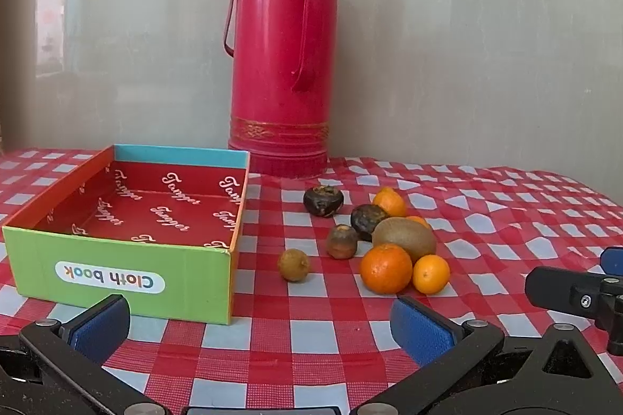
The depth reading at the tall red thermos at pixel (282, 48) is 482 mm.
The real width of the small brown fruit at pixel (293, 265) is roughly 25 mm.
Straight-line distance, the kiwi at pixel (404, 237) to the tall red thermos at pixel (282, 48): 297 mm.
